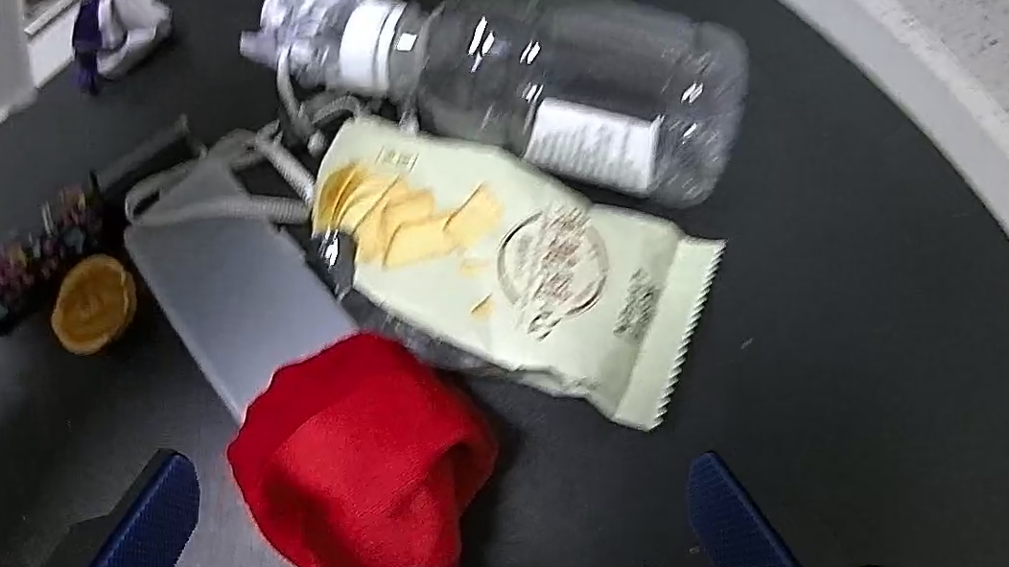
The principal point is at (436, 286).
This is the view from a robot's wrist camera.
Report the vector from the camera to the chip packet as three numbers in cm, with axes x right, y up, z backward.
(3.8, -0.1, -15.8)
